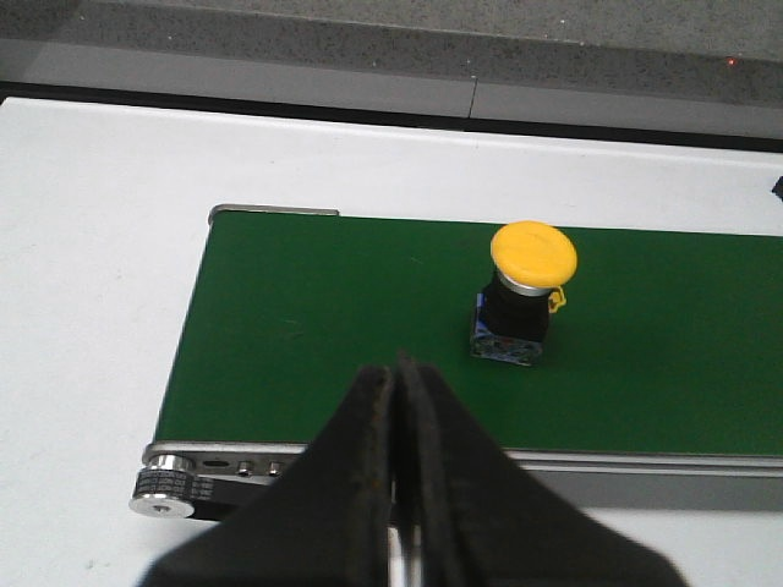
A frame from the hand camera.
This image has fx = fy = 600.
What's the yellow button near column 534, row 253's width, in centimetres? 3.8 cm
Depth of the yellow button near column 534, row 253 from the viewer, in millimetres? 269 mm
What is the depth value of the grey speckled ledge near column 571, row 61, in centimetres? 49.4 cm
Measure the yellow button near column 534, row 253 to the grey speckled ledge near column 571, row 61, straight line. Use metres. 0.290 m
